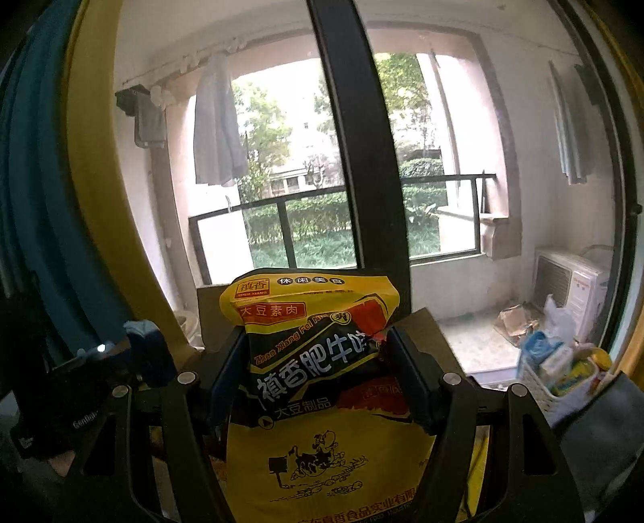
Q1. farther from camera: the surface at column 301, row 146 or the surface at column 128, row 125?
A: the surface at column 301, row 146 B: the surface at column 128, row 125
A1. A: the surface at column 301, row 146

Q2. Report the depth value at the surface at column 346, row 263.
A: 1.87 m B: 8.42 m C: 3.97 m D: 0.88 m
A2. A: 1.87 m

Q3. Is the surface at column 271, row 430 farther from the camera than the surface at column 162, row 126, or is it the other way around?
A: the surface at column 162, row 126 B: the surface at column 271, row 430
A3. A: the surface at column 162, row 126

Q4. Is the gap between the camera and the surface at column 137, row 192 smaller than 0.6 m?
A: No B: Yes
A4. A: No

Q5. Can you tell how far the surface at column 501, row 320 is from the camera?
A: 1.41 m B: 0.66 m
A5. A: 1.41 m

